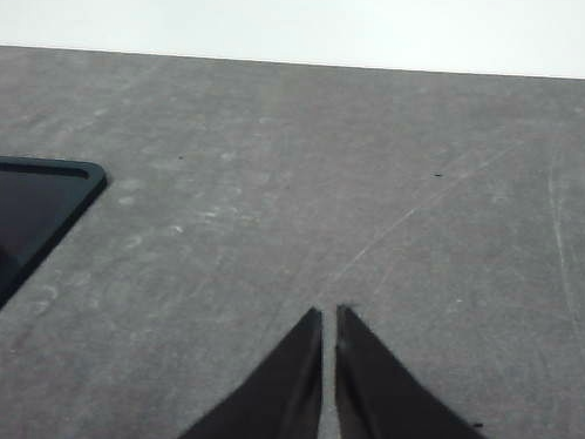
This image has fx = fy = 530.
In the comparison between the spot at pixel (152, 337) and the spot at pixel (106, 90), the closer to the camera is the spot at pixel (152, 337).
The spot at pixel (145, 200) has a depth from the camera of 41cm.
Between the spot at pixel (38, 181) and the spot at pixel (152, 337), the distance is 20cm.
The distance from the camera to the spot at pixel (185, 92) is 61cm.
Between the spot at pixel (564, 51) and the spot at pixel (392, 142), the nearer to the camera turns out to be the spot at pixel (392, 142).
